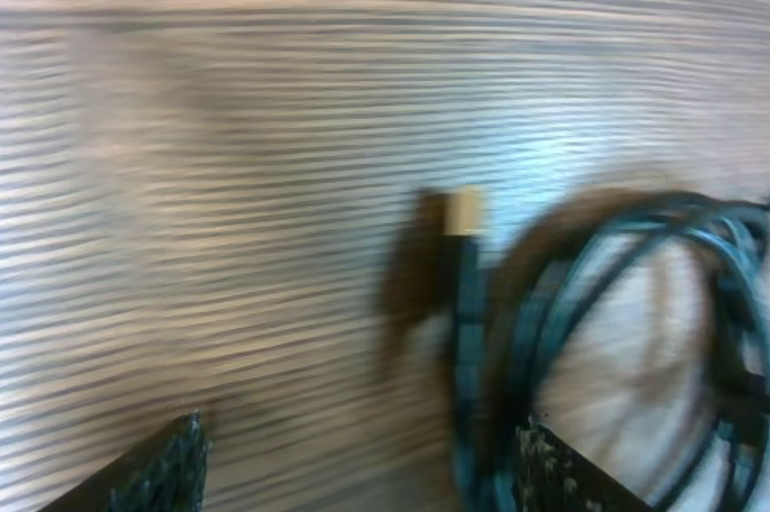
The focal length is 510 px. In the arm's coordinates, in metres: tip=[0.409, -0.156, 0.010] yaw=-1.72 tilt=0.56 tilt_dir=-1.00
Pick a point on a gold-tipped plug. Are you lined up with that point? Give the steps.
Gold-tipped plug: at (461, 214)
Spot straight below the gripper: (320, 406)
Gap right in the picture ≈ 0.035 m
Gap up in the picture ≈ 0.044 m
Picture right, in the arm's axes = (cos(yaw), sin(yaw)) = (cos(-1.72), sin(-1.72)) = (-0.149, -0.989)
Picture up, in the arm's axes = (-sin(yaw), cos(yaw)) = (0.989, -0.149)
Move = gap right · picture right + gap up · picture up = 0.035 · (-0.149, -0.989) + 0.044 · (0.989, -0.149) = (0.038, -0.041) m
Target = tip + move = (0.409, -0.156) + (0.038, -0.041) = (0.447, -0.197) m
Distance to move = √(0.038² + (-0.041)²) = 0.056 m
Lined up (within 0.02 m)? 0.056 ≥ 0.02, so no
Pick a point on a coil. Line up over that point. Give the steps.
Coil: at (692, 311)
Spot straight below the gripper: (320, 406)
Gap right in the picture ≈ 0.138 m
Gap up in the picture ≈ 0.012 m
Picture right, in the arm's axes = (cos(yaw), sin(yaw)) = (cos(-1.72), sin(-1.72)) = (-0.149, -0.989)
Picture up, in the arm's axes = (-sin(yaw), cos(yaw)) = (0.989, -0.149)
Move = gap right · picture right + gap up · picture up = 0.138 · (-0.149, -0.989) + 0.012 · (0.989, -0.149) = (-0.009, -0.138) m
Target = tip + move = (0.409, -0.156) + (-0.009, -0.138) = (0.400, -0.294) m
Distance to move = √((-0.009)² + (-0.138)²) = 0.138 m
Lined up to begin with (within 0.02 m)? 0.138 ≥ 0.02, so no
